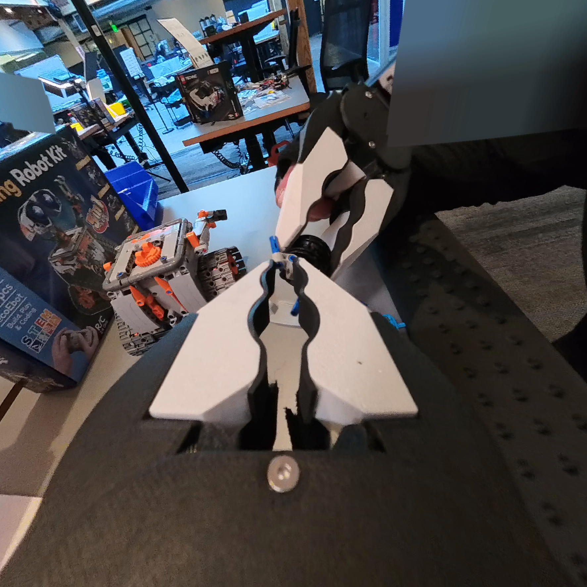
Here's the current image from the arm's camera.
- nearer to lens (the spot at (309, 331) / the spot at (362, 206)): spot at (309, 331)
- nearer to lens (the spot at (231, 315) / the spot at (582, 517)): spot at (231, 315)
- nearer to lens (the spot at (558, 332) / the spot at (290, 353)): spot at (290, 353)
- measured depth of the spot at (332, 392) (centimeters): 6.8
